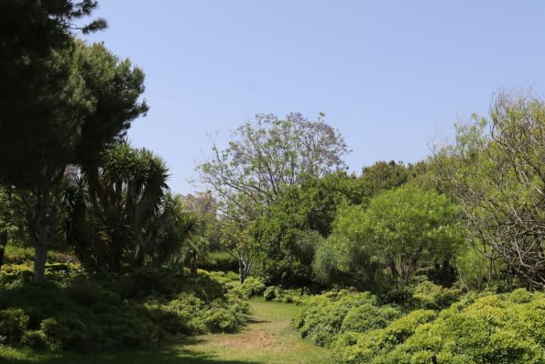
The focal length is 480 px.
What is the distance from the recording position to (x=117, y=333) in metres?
12.2

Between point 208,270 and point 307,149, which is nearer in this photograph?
point 307,149

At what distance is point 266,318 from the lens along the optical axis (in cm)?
1950

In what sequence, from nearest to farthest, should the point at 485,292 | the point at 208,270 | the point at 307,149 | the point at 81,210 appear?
the point at 485,292 → the point at 81,210 → the point at 307,149 → the point at 208,270

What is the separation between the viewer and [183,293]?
1818 cm

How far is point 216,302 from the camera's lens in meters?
18.4

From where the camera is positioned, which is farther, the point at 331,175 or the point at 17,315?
the point at 331,175

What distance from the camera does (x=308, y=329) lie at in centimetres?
1444

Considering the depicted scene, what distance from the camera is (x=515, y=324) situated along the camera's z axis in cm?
811

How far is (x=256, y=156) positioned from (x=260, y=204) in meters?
3.31

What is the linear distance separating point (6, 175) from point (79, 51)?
443 inches

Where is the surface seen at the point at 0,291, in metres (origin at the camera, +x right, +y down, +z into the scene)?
(-6.96, 2.79, 12.11)

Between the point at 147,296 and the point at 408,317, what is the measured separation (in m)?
11.1

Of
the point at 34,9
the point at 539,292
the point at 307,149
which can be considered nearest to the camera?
the point at 34,9

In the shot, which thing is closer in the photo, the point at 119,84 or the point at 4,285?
the point at 4,285

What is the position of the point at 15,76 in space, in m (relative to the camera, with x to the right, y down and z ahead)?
(-3.84, -1.57, 7.01)

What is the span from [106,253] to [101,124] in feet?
21.7

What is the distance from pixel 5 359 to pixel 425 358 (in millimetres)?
7779

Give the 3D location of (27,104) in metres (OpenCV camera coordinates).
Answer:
(-3.85, -1.21, 7.43)

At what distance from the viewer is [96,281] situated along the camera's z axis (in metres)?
18.5

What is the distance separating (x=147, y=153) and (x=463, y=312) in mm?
17356

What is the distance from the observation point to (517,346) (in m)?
7.63

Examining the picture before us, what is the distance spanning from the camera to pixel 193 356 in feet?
38.1
